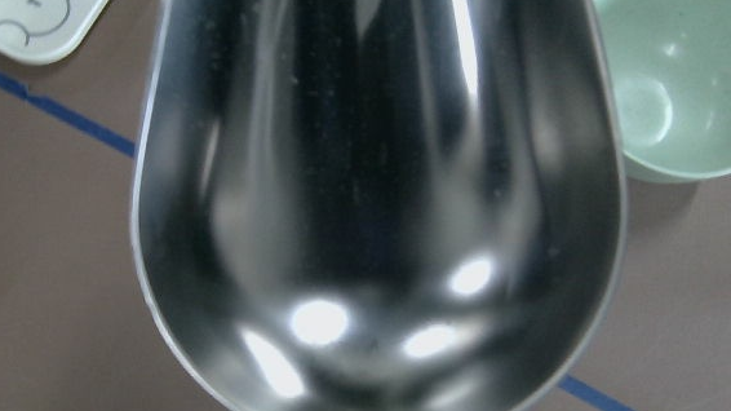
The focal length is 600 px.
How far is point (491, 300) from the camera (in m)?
0.14
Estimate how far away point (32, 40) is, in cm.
39.6
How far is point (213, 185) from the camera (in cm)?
14.7
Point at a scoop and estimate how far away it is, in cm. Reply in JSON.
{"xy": [379, 213], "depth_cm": 14.4}
